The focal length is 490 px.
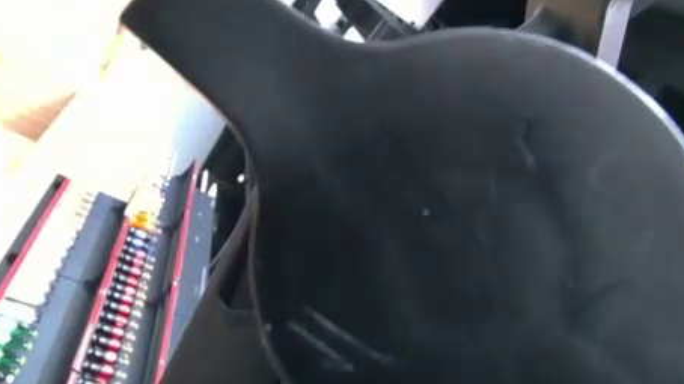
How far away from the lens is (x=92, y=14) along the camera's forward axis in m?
0.92

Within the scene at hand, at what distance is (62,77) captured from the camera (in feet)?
3.14

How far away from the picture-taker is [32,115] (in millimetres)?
964

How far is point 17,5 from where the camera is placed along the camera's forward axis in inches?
34.64
